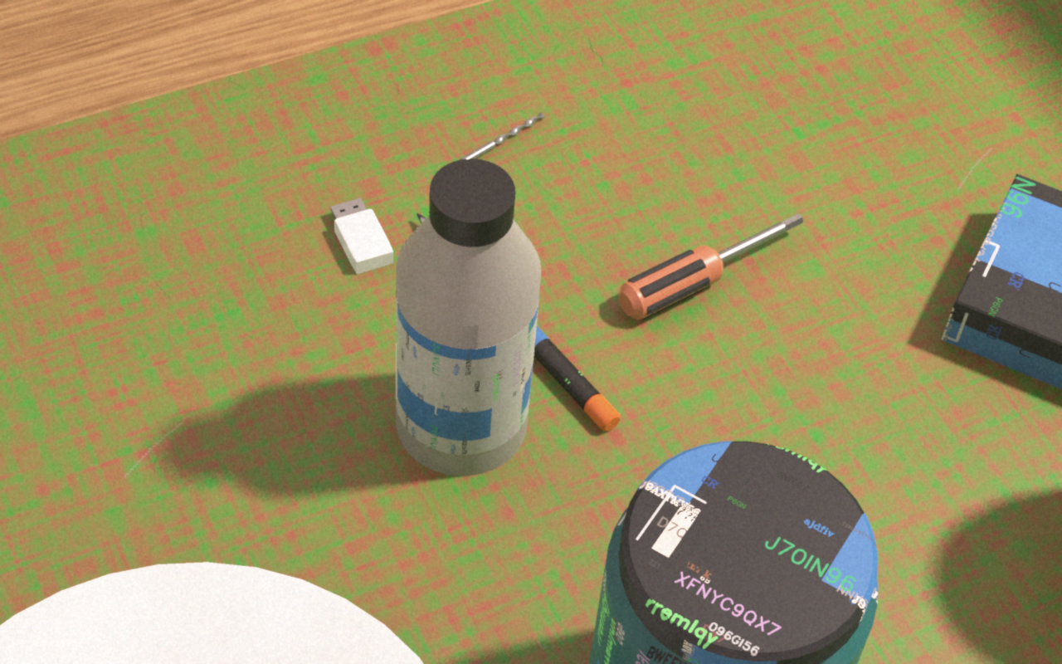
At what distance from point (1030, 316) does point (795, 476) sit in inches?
8.46

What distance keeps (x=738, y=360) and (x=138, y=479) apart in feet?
0.822

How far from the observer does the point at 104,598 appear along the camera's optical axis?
28.07 inches

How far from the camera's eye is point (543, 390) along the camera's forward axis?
80.3cm

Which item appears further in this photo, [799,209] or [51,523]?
[799,209]

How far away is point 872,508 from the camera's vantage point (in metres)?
0.776

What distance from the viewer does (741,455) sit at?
640 millimetres

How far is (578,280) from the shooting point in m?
0.840

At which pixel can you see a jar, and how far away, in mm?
[738, 564], 614 mm

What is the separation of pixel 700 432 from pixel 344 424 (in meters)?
0.144

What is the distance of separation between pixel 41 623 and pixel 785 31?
0.457 m

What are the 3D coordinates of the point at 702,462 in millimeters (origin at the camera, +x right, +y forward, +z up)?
(56, 637, -43)

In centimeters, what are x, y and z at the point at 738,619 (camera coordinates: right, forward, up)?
(6.4, 60.2, -8.9)

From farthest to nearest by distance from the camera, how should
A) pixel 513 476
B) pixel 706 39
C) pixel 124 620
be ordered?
1. pixel 706 39
2. pixel 513 476
3. pixel 124 620

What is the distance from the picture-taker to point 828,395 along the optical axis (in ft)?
2.654

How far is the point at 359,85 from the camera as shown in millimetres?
904

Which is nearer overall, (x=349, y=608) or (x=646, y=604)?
(x=646, y=604)

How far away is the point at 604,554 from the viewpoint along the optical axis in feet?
2.480
